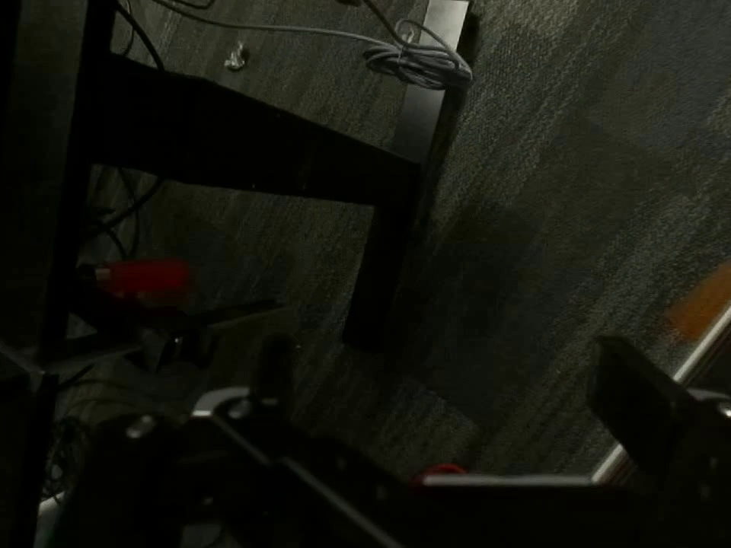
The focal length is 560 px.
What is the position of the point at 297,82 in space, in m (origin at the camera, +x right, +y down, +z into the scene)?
(-0.134, -0.375, 1.089)

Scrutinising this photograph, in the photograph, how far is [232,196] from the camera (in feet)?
3.790

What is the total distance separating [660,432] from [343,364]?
0.968 m

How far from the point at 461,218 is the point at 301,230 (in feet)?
1.031

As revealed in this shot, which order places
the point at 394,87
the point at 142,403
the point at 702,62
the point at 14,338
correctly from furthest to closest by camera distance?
the point at 142,403 → the point at 394,87 → the point at 702,62 → the point at 14,338

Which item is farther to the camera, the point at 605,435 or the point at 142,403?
the point at 142,403

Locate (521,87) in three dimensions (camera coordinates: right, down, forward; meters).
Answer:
(0.250, -0.300, 0.916)

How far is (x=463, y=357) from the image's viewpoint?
38.98 inches

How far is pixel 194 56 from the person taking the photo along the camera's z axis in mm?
1186

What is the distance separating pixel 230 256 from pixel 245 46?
0.430 meters

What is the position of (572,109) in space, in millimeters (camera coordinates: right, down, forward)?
(322, -258, 892)

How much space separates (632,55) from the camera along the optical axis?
860 millimetres

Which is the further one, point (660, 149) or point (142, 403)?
point (142, 403)

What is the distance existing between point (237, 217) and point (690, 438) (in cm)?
110.9

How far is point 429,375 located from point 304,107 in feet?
1.850

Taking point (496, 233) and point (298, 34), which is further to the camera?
point (298, 34)

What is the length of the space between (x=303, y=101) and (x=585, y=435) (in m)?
0.785

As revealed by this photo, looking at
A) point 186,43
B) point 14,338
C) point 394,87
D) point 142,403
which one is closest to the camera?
point 14,338

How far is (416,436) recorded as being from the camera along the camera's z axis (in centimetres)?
103.9

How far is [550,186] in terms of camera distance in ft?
2.994

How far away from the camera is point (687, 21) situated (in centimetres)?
83.4

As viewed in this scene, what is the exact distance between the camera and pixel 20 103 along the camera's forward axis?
245mm

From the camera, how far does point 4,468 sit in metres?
0.266
